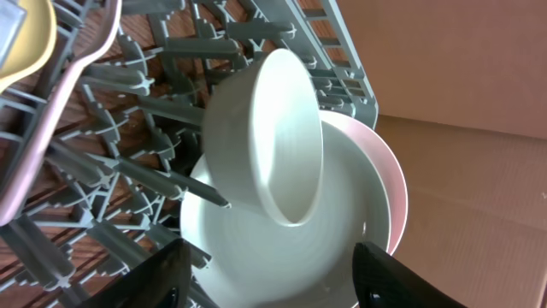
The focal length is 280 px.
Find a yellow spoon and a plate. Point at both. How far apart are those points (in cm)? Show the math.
Yellow spoon: at (31, 51), depth ≈ 14.6 cm
Plate: at (279, 266), depth ≈ 24.9 cm
Gap across the image ≈ 20.7 cm
Depth gap = 24.9 − 14.6 = 10.3 cm
Straight-line distance = √(gap across the image² + depth gap²) = √(20.7² + 10.3²) = 23.1 cm
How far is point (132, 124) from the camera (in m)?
0.232
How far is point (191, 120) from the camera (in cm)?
20.0
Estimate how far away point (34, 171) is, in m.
0.159
